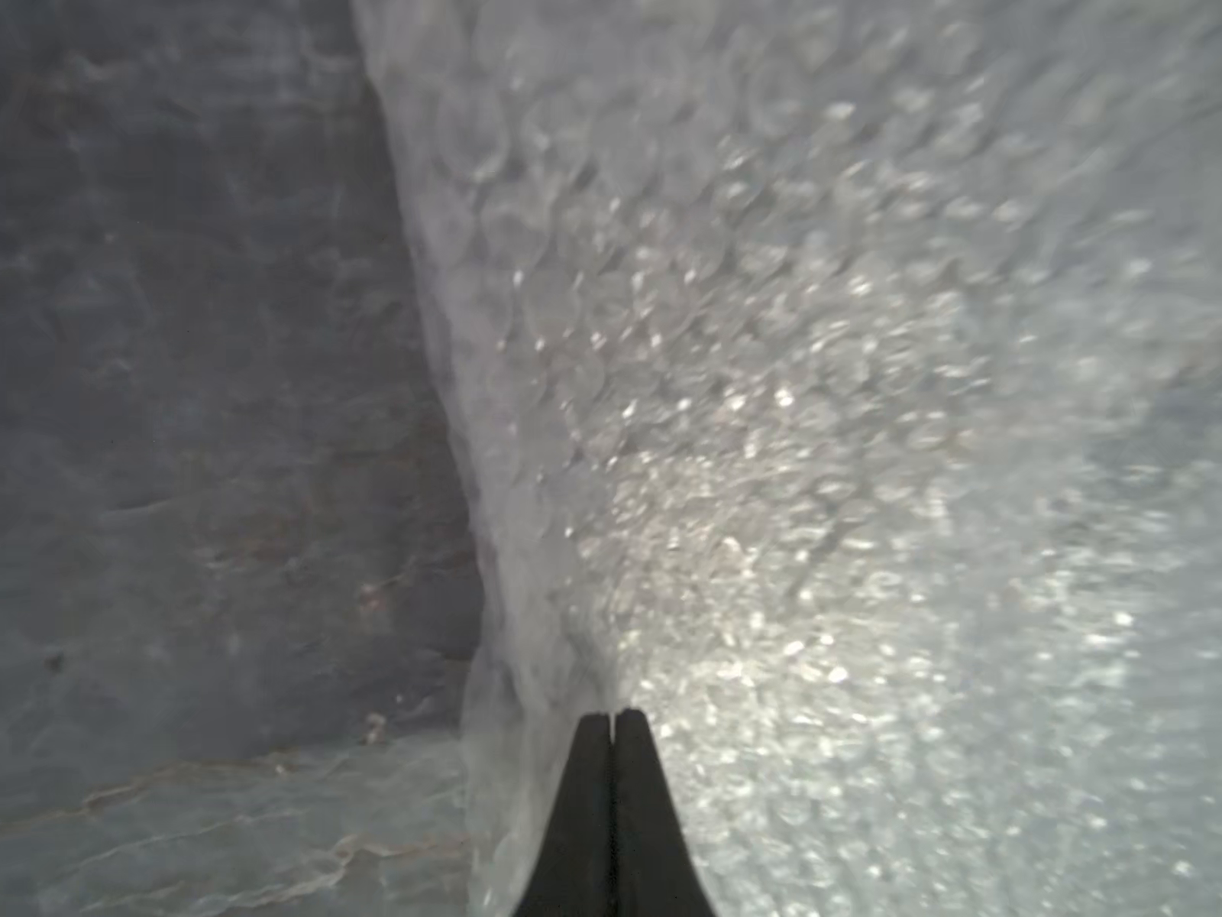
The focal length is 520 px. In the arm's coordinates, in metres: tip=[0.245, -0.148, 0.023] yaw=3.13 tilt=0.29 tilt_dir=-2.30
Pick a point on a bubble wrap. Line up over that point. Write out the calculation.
Bubble wrap: at (875, 281)
Where the gripper would land: (590, 704)
Error right in the picture ~ 0.045 m
Error up in the picture ~ 0.077 m
Picture right, in the arm's axes = (cos(yaw), sin(yaw)) = (cos(3.13), sin(3.13)) = (-1.000, 0.012)
Picture up, in the arm's axes = (-sin(yaw), cos(yaw)) = (-0.012, -1.000)
Move = error right * picture right + error up * picture up = 0.045 * (-1.000, 0.012) + 0.077 * (-0.012, -1.000) = (-0.046, -0.076) m
New position = tip + move = (0.245, -0.148) + (-0.046, -0.076) = (0.199, -0.224) m
Distance to move = sqrt((-0.046)**2 + (-0.076)**2) = 0.089 m
Lined up before the move (within 0.02 m)? 0.089 >= 0.02, so no
